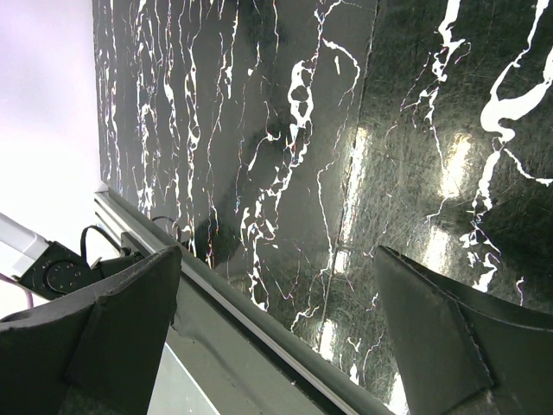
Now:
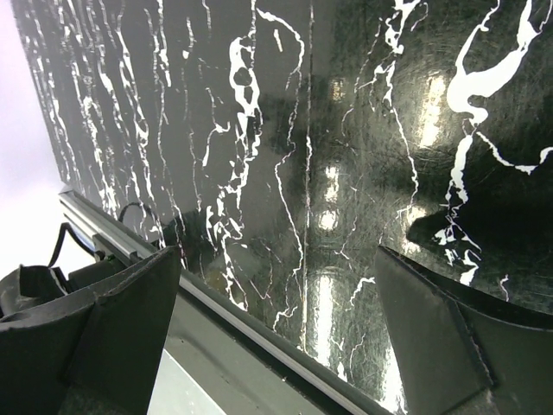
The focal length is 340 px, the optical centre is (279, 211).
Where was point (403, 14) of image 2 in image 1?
[450, 50]
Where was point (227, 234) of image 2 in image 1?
[260, 235]
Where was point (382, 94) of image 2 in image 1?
[424, 114]
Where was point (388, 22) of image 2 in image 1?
[436, 56]
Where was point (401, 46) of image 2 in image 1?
[445, 75]
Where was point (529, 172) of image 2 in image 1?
[547, 184]
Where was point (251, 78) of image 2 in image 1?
[308, 95]
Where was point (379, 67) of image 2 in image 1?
[424, 91]
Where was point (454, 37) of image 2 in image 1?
[490, 70]
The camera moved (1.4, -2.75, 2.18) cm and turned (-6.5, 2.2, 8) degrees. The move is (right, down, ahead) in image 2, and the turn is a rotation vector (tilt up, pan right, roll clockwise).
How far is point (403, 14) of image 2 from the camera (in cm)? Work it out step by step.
Same point in image 1: (450, 50)
Lens distortion: small
With the camera's turn undone = (450, 50) rotated by (6.5, -2.2, -8) degrees = (417, -20)
Disparity in y = -20 - 14 = -34 px
Pixels from centre = -20 - 211 = -231 px
Depth = (focal length * move down - pixels from centre * move ahead) / disparity = (340 * (-2.75) - (-231) * 2.18) / (-34) = (-935 - (-503.58)) / (-34) = -431.42 / (-34) = 12.7 cm
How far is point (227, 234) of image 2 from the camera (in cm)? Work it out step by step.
Same point in image 1: (260, 235)
Lens distortion: small
With the camera's turn undone = (260, 235) rotated by (6.5, -2.2, -8) degrees = (248, 200)
Disparity in y = 200 - 234 = -34 px
Pixels from centre = 200 - 211 = -11 px
Depth = (focal length * move down - pixels from centre * move ahead) / disparity = (340 * (-2.75) - (-11) * 2.18) / (-34) = (-935 - (-23.98)) / (-34) = -911.02 / (-34) = 26.8 cm
